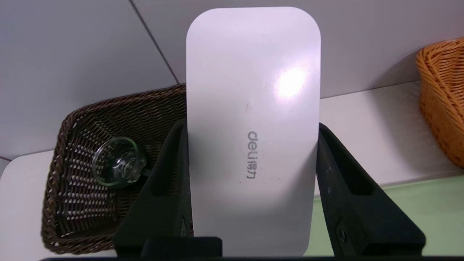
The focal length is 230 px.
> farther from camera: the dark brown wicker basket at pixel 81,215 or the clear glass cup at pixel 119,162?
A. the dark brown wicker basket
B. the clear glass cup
B
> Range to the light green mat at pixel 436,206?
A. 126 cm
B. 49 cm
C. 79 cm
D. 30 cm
D
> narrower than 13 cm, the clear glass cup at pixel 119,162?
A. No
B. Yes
B
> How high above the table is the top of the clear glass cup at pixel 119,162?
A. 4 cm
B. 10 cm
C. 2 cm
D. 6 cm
D
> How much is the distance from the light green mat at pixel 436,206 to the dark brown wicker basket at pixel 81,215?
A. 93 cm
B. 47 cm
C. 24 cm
B
